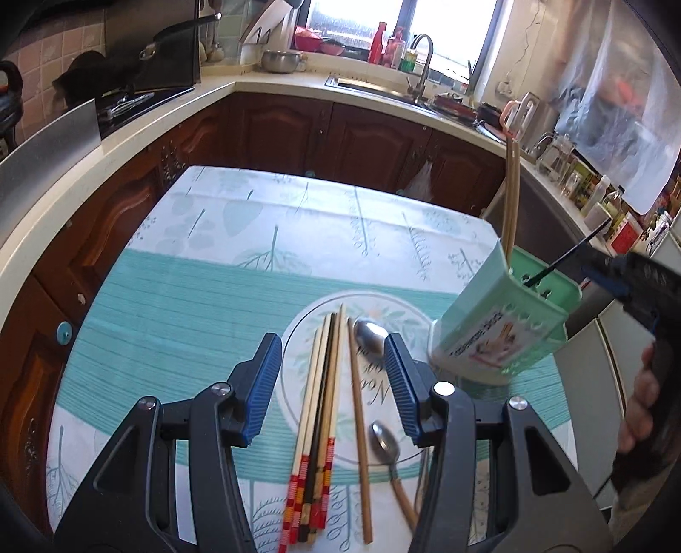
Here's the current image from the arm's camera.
[request] Looking at this photo, what's the depth of the point at 297,129? Answer in a sentence.
[reply] The point at 297,129 sits about 78.2 centimeters away.
[request] Tell me the distance between the camera and the table @ 213,298. Tell me briefly.
[reply] Close to 24.1 centimeters.
[request] I want to know how far the point at 397,203 is from the camera. Answer in a sentence.
[reply] I'd estimate 43.6 centimeters.
[request] Which one's nearer, the brown chopstick @ 358,426 or the round plate @ 298,336? Answer in a sentence.
[reply] That's the brown chopstick.
[request] Give the depth of the green utensil holder @ 502,328 relative to the camera. Tell me briefly.
[reply] 18.2 centimeters from the camera.
